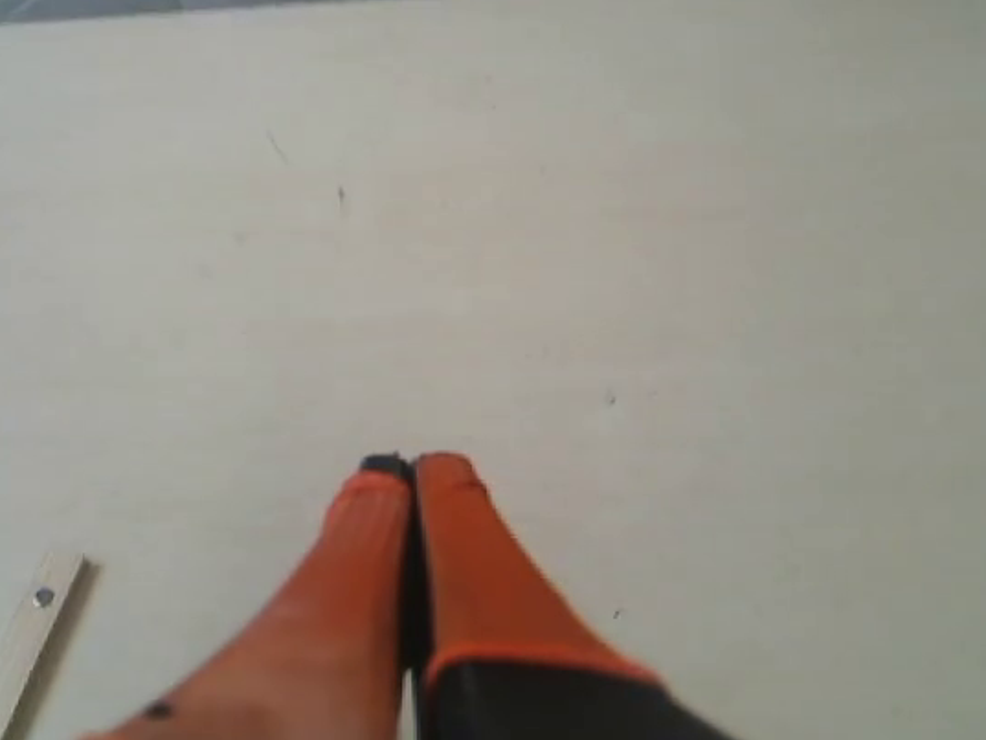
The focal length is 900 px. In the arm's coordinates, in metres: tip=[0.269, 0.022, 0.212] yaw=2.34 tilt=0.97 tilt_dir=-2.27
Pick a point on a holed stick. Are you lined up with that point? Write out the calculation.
Holed stick: at (21, 650)
Going straight down, the gripper lands: below the picture
Offset right in the picture ~ -0.179 m
Offset up in the picture ~ 0.038 m
Picture right, in the arm's axes = (cos(yaw), sin(yaw)) = (cos(2.34), sin(2.34)) = (-0.696, 0.718)
Picture up, in the arm's axes = (-sin(yaw), cos(yaw)) = (-0.718, -0.696)
Move = offset right * picture right + offset up * picture up = -0.179 * (-0.696, 0.718) + 0.038 * (-0.718, -0.696) = (0.097, -0.155) m
New position = tip + move = (0.269, 0.022) + (0.097, -0.155) = (0.366, -0.133) m
Length of the move = sqrt(0.097**2 + (-0.155)**2) = 0.183 m
Lined up (within 0.02 m)? 0.183 >= 0.02, so no
